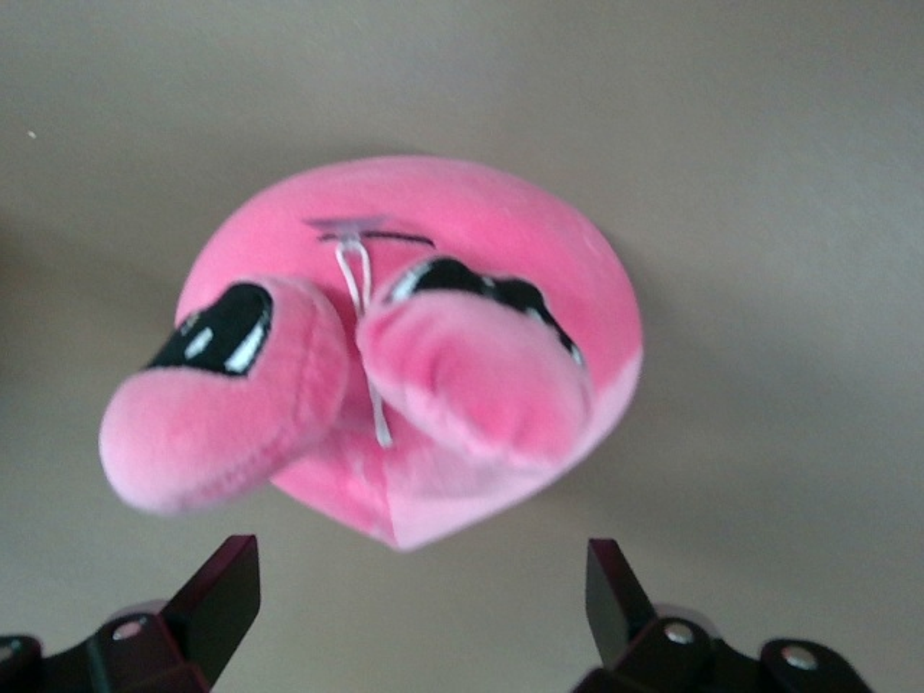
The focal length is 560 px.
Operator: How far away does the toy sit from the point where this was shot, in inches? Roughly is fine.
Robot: 5
